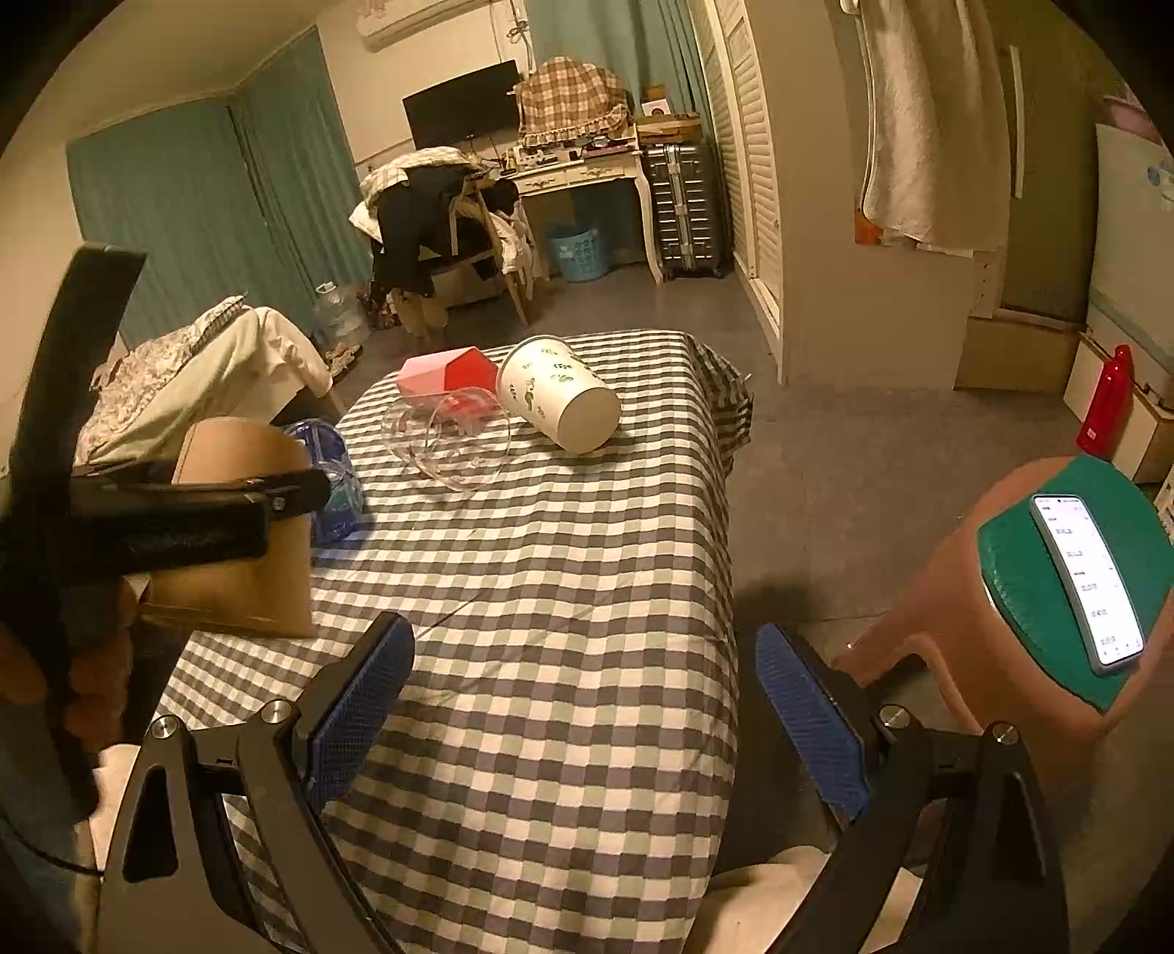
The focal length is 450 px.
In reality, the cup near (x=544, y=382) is 6 cm wide.
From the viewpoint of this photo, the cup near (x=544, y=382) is 31 cm away.
